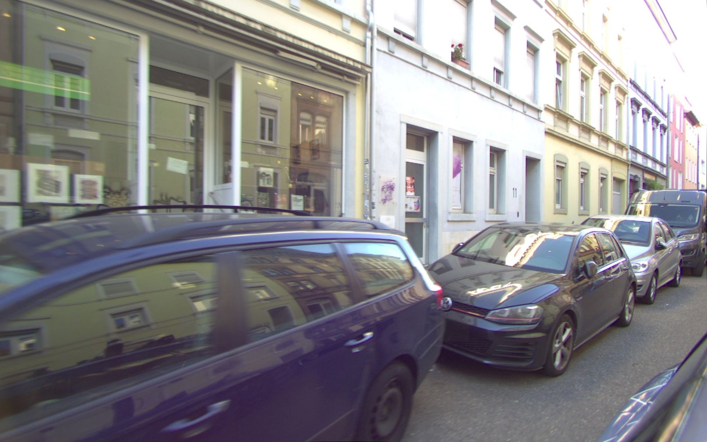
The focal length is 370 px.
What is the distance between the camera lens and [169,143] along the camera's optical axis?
988 centimetres

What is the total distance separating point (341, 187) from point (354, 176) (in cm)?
33

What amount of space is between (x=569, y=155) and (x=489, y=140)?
617 cm

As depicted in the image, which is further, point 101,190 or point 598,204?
point 598,204

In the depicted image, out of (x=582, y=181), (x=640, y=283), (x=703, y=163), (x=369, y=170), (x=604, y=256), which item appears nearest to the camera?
(x=604, y=256)

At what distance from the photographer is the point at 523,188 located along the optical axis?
460 inches

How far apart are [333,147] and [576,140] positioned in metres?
12.0

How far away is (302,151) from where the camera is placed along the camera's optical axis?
28.9 feet

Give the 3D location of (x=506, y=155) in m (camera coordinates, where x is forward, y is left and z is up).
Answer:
(10.97, -4.75, 1.76)

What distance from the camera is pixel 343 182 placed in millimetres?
7007

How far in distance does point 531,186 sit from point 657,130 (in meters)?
19.8

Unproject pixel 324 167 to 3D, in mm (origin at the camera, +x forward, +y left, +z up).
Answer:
(8123, 535, 1065)

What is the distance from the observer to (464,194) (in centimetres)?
996

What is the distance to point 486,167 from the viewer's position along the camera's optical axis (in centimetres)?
1019

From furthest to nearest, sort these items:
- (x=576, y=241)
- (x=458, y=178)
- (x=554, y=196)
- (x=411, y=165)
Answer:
(x=554, y=196), (x=458, y=178), (x=411, y=165), (x=576, y=241)

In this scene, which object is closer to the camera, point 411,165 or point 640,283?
point 640,283

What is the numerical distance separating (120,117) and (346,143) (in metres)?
6.14

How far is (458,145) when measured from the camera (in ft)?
32.0

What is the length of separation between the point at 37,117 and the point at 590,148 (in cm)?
1916

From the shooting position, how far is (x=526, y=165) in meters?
12.9

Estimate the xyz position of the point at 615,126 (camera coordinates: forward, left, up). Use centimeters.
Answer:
(1834, -1339, 435)

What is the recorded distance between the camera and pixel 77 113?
26.9 feet

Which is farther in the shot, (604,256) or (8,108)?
(8,108)
